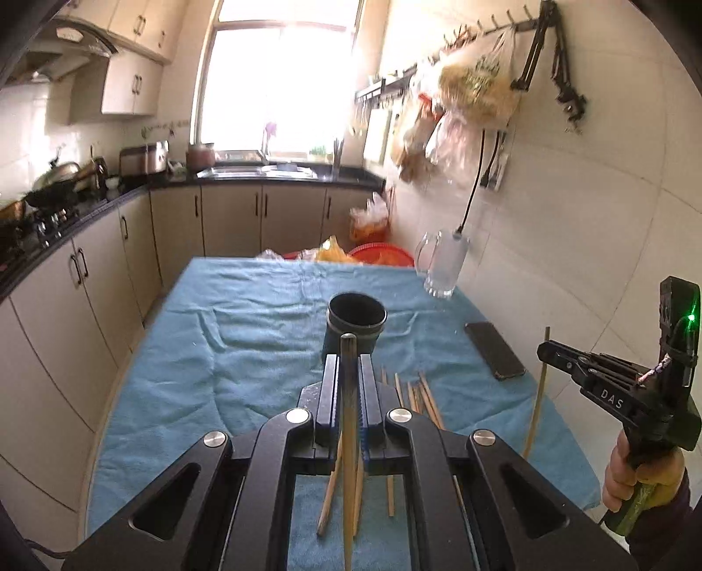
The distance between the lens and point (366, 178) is 170.5 cm.
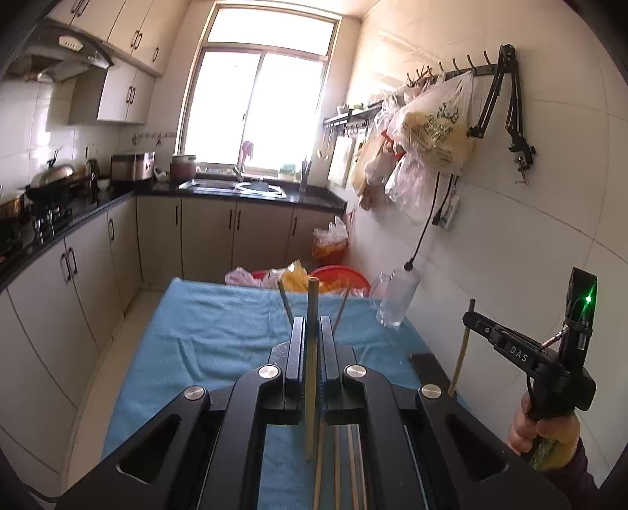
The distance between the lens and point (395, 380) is 46.6 cm.
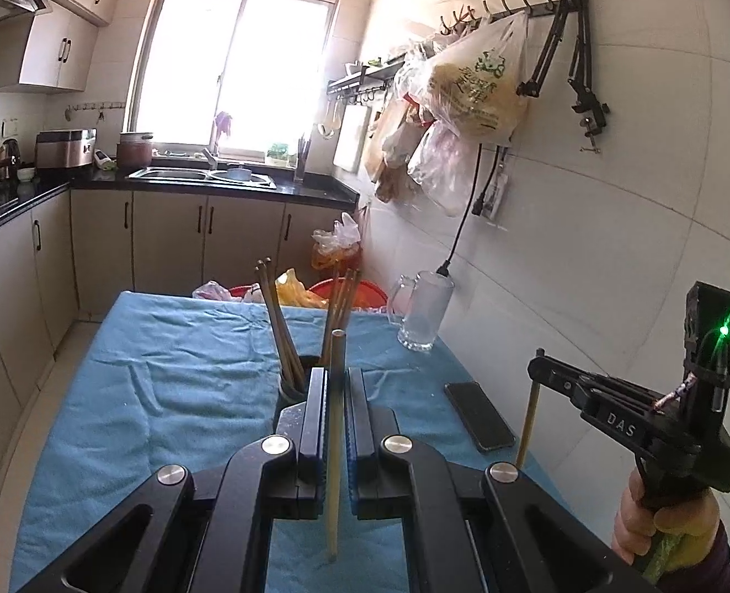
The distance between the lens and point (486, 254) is 79.9 cm.
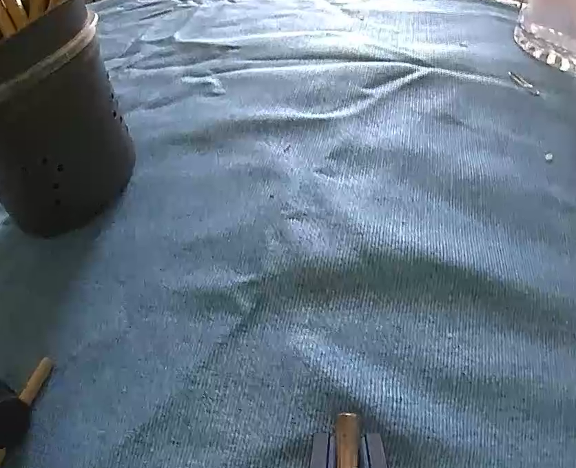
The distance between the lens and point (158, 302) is 15.7 cm.
